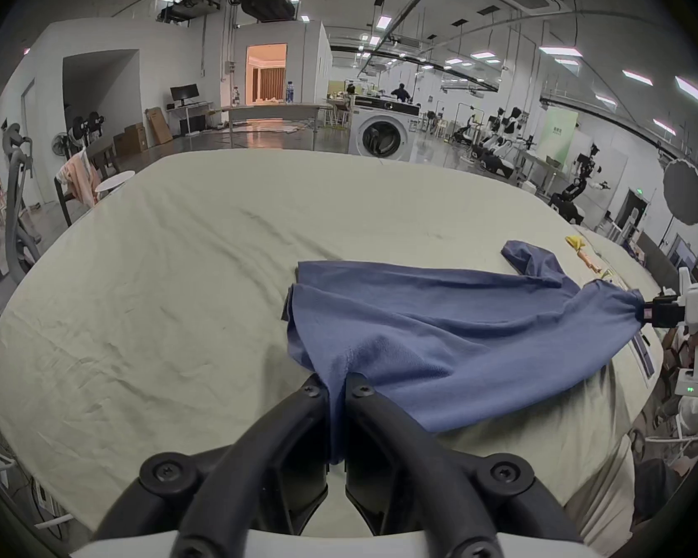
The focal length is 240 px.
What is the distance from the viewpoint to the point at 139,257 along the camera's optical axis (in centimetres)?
30.7

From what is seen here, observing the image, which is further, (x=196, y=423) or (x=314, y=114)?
(x=314, y=114)

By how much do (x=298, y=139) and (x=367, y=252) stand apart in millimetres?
4444

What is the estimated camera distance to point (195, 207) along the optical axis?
43.8 centimetres

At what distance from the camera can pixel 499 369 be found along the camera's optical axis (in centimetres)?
17.9

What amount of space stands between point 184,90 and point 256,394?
646.4 centimetres

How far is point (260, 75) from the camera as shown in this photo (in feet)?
15.840

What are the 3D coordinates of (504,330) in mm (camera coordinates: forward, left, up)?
(249, -192, -64)

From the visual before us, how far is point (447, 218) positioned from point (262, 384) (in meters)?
0.549

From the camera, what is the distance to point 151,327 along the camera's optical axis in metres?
0.231

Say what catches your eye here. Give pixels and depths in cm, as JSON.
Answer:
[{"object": "shirt", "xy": [433, 341], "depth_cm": 24.8}]

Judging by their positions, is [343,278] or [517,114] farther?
[517,114]

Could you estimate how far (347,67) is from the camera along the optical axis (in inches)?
208.99

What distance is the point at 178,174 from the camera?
58.5cm

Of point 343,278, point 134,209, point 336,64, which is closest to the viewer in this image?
point 343,278

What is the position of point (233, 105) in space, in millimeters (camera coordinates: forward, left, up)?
(1480, 967, 1479)

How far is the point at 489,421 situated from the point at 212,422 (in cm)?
30.5

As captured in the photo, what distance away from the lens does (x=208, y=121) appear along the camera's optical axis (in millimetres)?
4459
